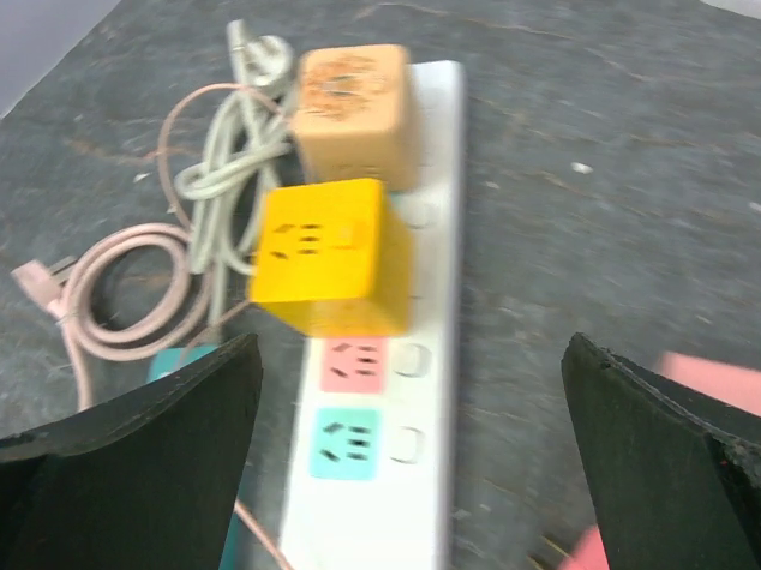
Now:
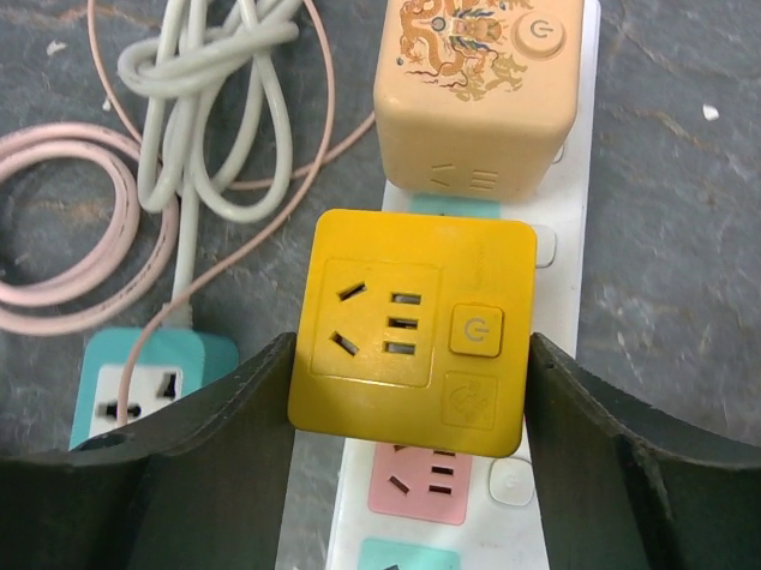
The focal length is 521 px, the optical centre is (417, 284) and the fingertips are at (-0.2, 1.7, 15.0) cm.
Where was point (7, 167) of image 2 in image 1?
[109, 255]
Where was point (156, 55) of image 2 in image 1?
[201, 173]
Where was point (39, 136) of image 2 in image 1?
[129, 233]
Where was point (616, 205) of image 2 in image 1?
[514, 240]
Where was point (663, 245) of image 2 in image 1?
[550, 264]
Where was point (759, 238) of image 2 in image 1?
[621, 252]
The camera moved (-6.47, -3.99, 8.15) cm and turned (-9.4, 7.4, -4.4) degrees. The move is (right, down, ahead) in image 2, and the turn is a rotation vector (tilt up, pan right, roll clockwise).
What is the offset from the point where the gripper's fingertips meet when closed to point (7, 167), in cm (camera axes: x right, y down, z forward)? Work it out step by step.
In image 1: (109, 255)
Lens distortion: small
Without the rotation = (109, 255) rotated by (9.4, -7.4, 4.4) degrees = (6, 131)
Shift in y = 131 - 167 = -36 px
Pixels from centre = 131 - 284 = -153 px
Depth = (focal length · move down - pixels from centre · move ahead) / shift = (521 · (-3.99) - (-153) · 8.15) / (-36) = (-2078.79 - (-1246.95)) / (-36) = -831.84 / (-36) = 23.1 cm
Right of the camera ≈ -18.4 cm
Down from the camera ≈ -5.3 cm
From the fingertips = (right, down, depth) - fingertips = (-18.4, -5.3, 23.1) - (-0.2, 1.7, 15.0) = (-18.2, -7.0, 8.1) cm
Between the fingers? no
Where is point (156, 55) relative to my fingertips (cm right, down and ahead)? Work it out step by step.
In image 1: (201, 173)
Lens distortion: small
Without the rotation = (201, 173) rotated by (9.4, -7.4, 4.4) degrees = (116, 47)
Shift in x = 116 - 156 = -40 px
Pixels from centre = 116 - 417 = -301 px
Depth = (focal length · move right - pixels from centre · move ahead) / shift = (521 · (-6.47) - (-301) · 8.15) / (-40) = (-3370.87 - (-2453.15)) / (-40) = -917.72 / (-40) = 22.9 cm
Right of the camera = (x - centre x) · depth / focal length = (156 - 417) · 22.9 / 521 = -11.5 cm
Down from the camera = (y - centre y) · depth / focal length = (55 - 284) · 22.9 / 521 = -10.1 cm
From the fingertips = (right, down, depth) - fingertips = (-11.5, -10.1, 22.9) - (-0.2, 1.7, 15.0) = (-11.3, -11.8, 7.9) cm
Between the fingers? no
